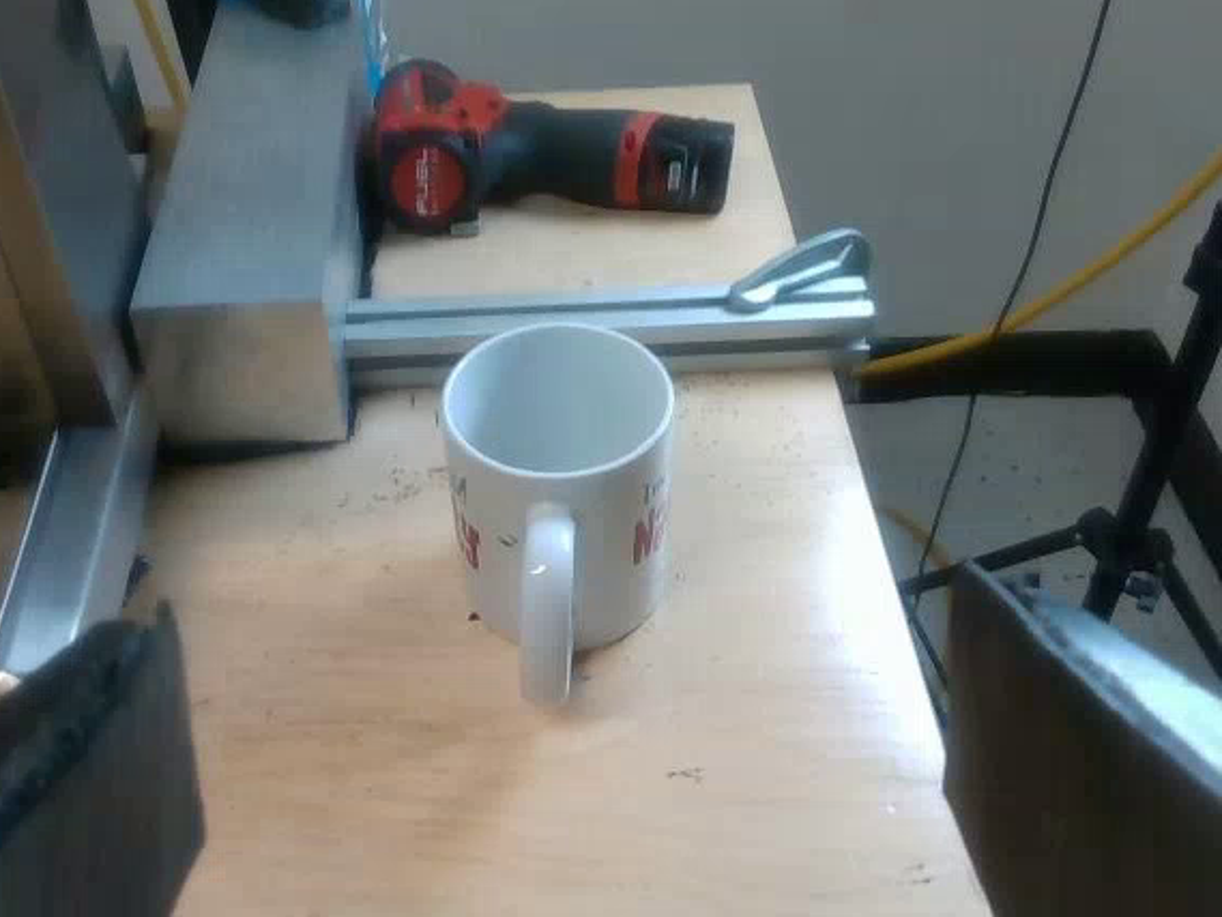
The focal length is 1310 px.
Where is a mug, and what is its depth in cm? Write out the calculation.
Pixel: (557, 411)
Opposite edges: (557, 325), (557, 703)
Apparent size = 703 - 325 = 378 px
Actual size ≈ 13.6 cm
Distance from the camera = focal length · actual size / apparent size = 1310 · 13.6 / 378 = 47.1 cm
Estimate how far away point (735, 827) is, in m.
0.428
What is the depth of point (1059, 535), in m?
0.986
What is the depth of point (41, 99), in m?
0.449
